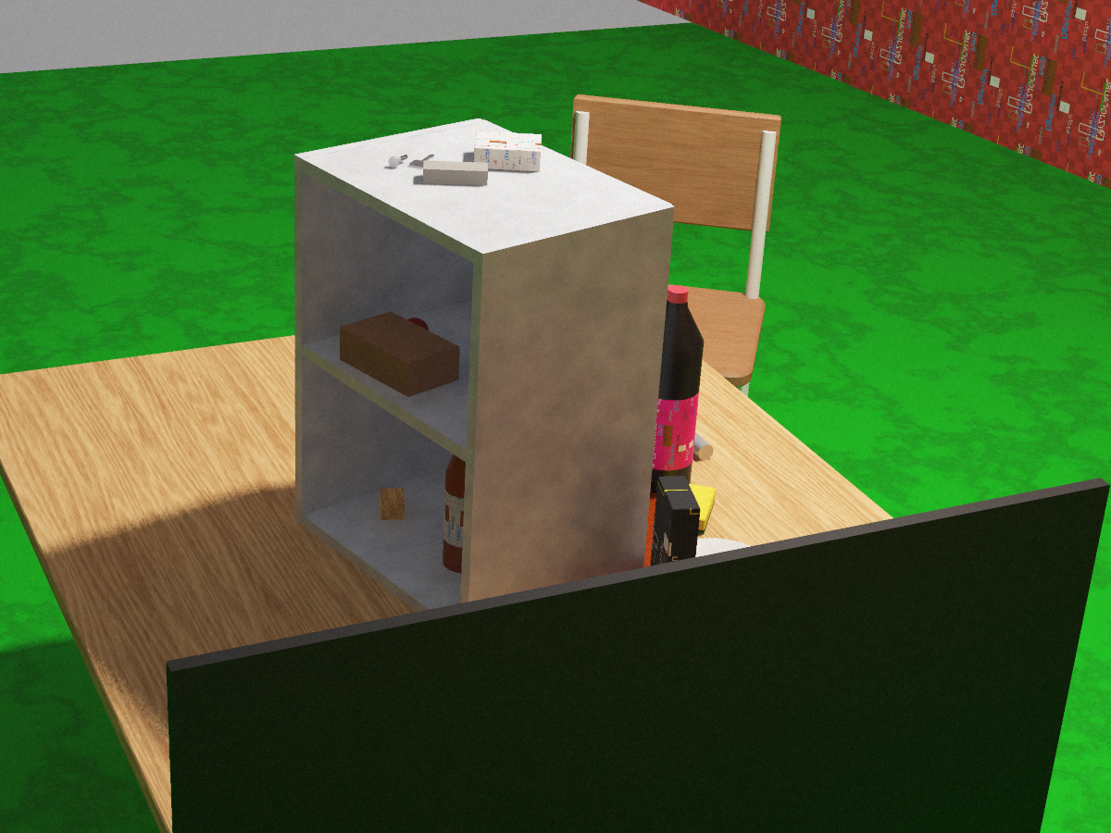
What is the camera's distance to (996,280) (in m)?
5.560

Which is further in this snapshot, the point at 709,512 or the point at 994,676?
the point at 709,512

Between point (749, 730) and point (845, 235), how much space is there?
3575mm

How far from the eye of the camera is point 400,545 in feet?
9.025

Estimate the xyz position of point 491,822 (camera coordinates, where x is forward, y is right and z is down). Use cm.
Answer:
(229.3, -7.4, 46.6)

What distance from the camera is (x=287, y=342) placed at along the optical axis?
337.0 cm

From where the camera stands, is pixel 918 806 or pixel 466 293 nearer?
pixel 918 806

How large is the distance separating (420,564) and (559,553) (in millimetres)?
218

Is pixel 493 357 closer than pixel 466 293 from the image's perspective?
Yes

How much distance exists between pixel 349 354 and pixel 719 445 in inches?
28.49

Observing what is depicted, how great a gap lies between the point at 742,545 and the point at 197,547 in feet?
2.479

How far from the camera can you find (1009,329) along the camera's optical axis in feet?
17.235

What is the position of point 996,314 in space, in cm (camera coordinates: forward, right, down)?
(534.4, 118.1, -27.4)

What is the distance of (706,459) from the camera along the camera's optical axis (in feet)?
10.068

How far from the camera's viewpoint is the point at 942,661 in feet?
8.214

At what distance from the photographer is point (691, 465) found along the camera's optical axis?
2.972 m

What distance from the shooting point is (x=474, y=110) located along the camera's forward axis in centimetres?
667.7

